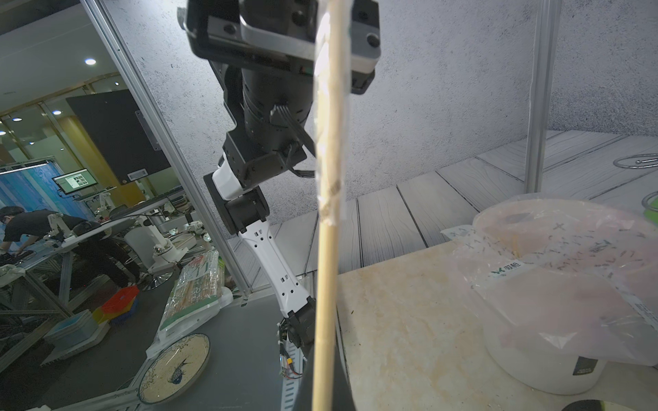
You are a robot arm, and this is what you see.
* **deeper of the point at column 443, row 165 and the point at column 205, row 380:** the point at column 443, row 165
* **farthest of the point at column 181, row 52 and the point at column 212, row 327:** the point at column 212, row 327
* **which nearer the point at column 155, row 343 vs the point at column 455, row 306:** the point at column 455, row 306
* **distance between the point at column 416, row 338 and the point at column 212, row 327:** 57.2 cm
* **the point at column 416, row 338 depth from viewpoint:** 50.0 cm
